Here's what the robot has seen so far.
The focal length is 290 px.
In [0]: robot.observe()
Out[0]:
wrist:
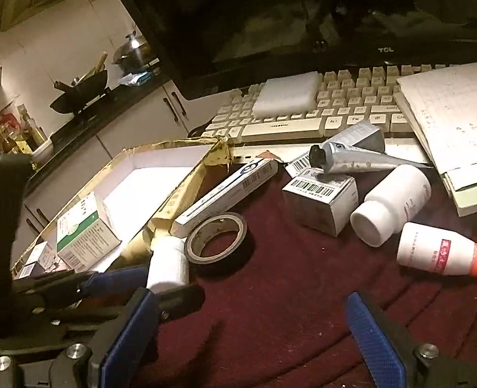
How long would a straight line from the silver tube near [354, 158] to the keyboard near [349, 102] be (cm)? 13.2cm
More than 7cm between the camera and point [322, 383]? Yes
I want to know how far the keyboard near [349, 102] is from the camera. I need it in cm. 29.5cm
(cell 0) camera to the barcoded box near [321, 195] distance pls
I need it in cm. 19.6cm
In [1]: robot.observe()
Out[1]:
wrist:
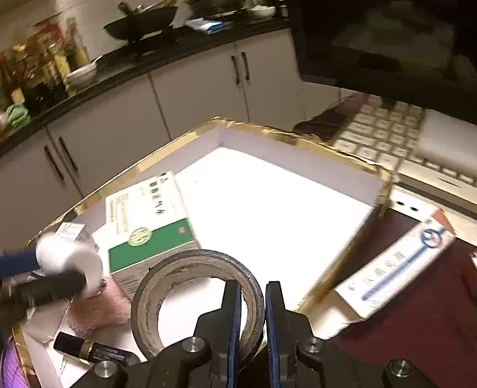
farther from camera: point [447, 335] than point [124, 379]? Yes
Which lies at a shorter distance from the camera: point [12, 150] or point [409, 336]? Point [409, 336]
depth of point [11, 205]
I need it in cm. 71.2cm
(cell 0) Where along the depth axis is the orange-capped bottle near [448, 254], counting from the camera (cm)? 12.9cm
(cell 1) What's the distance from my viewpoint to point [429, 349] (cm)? 13.8cm
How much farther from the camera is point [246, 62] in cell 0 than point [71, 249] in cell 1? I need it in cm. 23.0cm
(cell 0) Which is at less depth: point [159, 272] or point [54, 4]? Point [159, 272]
